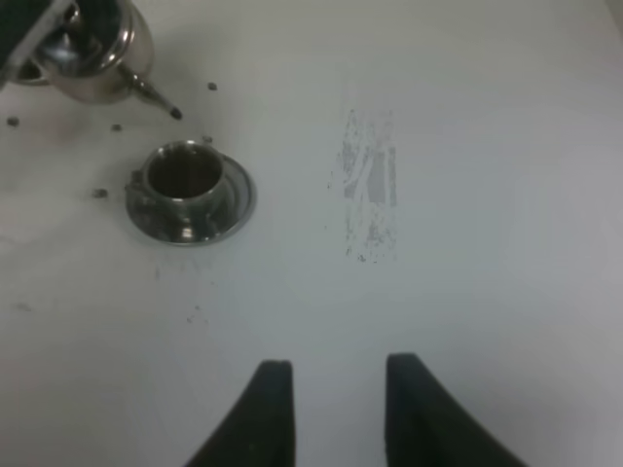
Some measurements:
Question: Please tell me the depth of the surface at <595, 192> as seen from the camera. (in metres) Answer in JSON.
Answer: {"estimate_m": 0.491}

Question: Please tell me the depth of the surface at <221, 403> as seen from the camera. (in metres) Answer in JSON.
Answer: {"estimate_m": 0.366}

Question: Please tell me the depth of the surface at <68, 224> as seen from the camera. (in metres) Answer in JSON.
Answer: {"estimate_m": 0.440}

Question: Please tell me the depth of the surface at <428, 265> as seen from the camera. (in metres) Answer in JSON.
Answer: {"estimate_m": 0.438}

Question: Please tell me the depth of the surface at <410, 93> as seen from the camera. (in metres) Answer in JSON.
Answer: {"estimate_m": 0.554}

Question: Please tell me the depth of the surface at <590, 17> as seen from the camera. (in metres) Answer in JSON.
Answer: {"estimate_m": 0.646}

